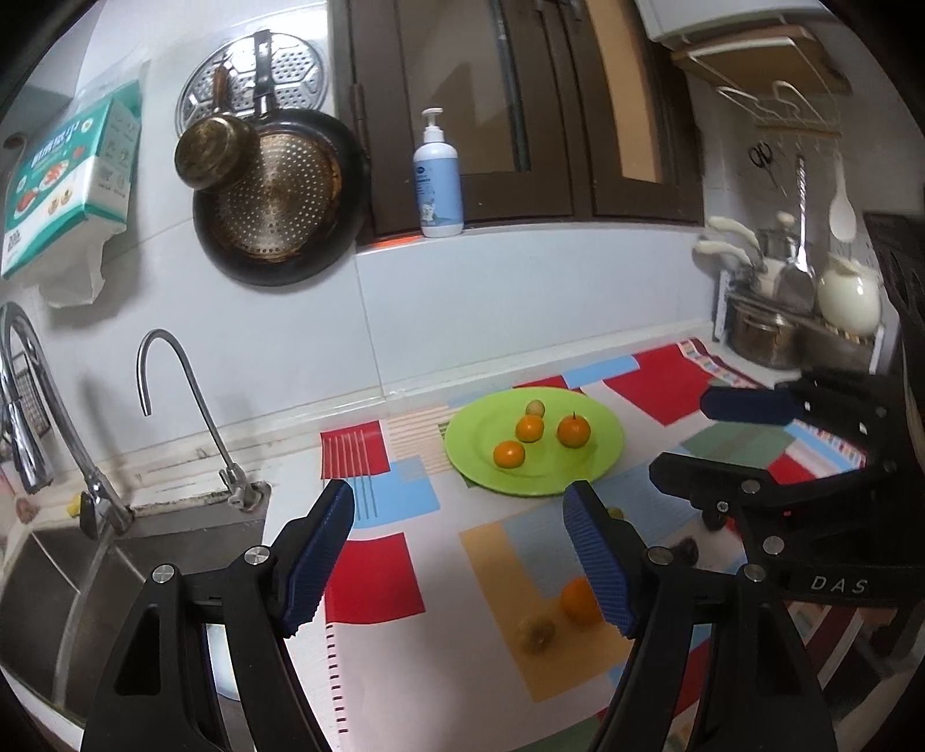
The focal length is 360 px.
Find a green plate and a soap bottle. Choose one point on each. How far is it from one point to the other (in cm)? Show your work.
Green plate: pixel (480, 449), depth ≈ 42.5 cm
Soap bottle: pixel (438, 180), depth ≈ 40.2 cm
Difference across the image ≈ 34.8 cm
Depth difference = 42.5 - 40.2 = 2.3 cm
Distance = √(difference across the image² + depth difference²) = √(34.8² + 2.3²) = 34.9 cm
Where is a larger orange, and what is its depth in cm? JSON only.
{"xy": [578, 602], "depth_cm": 21.0}
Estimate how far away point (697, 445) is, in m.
0.38
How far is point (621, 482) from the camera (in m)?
0.35
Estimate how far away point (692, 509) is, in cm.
29.3
